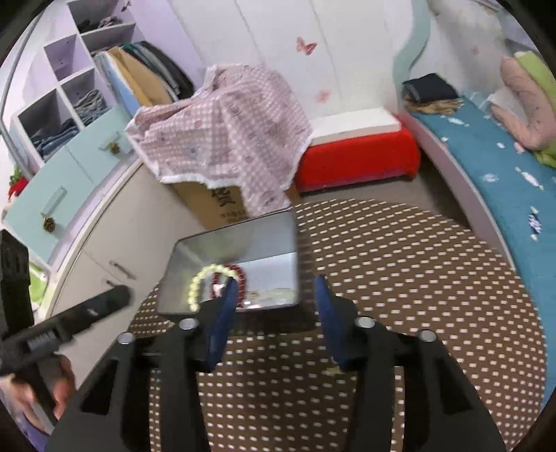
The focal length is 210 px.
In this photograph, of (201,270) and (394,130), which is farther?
(394,130)

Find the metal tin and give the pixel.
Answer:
(275,240)

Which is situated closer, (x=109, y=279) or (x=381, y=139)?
(x=109, y=279)

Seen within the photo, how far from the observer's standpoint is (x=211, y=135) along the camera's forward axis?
2.078ft

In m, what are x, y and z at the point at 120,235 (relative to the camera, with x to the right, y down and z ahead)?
(-0.567, 0.014, 0.646)

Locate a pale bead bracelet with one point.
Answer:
(198,285)

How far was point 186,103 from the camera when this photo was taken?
85.9 cm

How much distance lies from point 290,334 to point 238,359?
0.198 ft

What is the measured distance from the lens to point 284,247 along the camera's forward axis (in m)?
0.240

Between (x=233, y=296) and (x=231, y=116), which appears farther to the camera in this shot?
(x=231, y=116)

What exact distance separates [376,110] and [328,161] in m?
0.517

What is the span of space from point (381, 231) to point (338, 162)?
1.005 metres

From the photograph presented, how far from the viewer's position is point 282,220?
207 mm

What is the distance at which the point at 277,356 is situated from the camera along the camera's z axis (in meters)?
0.178

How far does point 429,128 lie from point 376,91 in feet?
1.571

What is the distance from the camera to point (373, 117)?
3.407ft

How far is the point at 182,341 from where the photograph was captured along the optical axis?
0.213 feet

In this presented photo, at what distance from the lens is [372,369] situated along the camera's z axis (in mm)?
51

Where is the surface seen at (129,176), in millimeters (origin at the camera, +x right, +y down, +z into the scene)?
(-587, -226, 710)
